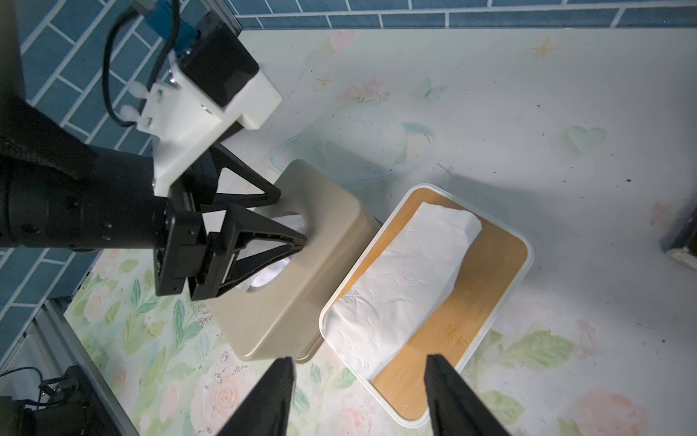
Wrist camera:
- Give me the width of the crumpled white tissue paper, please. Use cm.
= 5.6
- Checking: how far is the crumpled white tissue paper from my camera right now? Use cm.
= 18.3
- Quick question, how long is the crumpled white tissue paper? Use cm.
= 13.6
